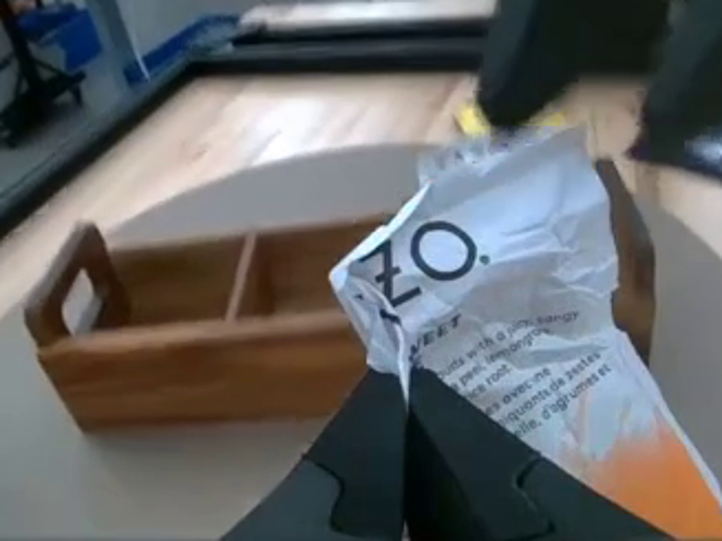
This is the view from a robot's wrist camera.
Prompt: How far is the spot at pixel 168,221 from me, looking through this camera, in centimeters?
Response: ~44.7 centimeters.

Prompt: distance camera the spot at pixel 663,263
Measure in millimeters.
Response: ~343 millimeters.

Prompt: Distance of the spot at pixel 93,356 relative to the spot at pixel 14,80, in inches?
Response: ~113.7 inches.

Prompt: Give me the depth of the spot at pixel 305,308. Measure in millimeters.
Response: ~345 millimeters.

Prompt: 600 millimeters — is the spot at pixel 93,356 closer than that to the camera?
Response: Yes.

